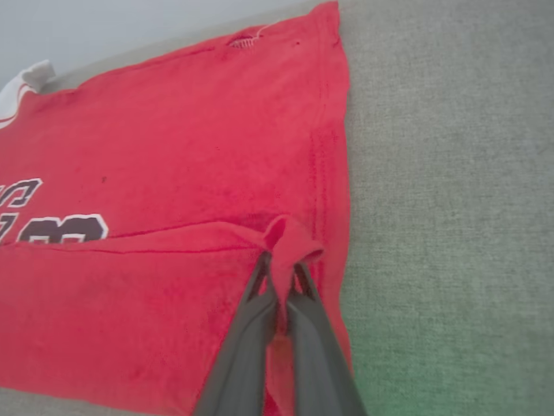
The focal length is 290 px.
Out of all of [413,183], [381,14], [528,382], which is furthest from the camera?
[381,14]

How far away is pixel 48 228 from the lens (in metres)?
0.195

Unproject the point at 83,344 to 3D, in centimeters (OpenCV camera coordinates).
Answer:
(-10.2, 7.2, 14.5)

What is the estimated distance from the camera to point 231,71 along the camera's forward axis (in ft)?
0.694

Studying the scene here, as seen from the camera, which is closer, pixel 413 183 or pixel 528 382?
pixel 528 382

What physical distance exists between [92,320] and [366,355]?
0.459ft

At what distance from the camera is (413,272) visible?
0.130 meters

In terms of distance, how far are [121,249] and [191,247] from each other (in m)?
0.046

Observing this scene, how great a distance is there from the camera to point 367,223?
0.145 meters

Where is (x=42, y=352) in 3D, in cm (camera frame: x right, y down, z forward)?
(-13.0, 8.0, 15.1)

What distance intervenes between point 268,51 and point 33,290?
0.733ft

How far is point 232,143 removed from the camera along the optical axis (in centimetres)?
18.3

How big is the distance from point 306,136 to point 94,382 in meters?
0.172

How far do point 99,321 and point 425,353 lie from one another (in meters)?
0.158

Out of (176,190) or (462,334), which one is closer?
(462,334)

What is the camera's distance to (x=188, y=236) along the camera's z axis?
15.2 cm

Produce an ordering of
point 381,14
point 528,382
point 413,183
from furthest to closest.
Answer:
point 381,14 → point 413,183 → point 528,382

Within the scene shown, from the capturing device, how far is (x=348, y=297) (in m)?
0.133

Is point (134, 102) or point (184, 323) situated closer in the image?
point (184, 323)

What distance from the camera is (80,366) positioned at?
142mm

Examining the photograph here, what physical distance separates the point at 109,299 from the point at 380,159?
16.6 cm

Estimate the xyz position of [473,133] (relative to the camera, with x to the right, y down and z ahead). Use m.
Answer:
(0.103, -0.039, 0.147)

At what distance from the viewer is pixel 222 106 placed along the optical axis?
199mm
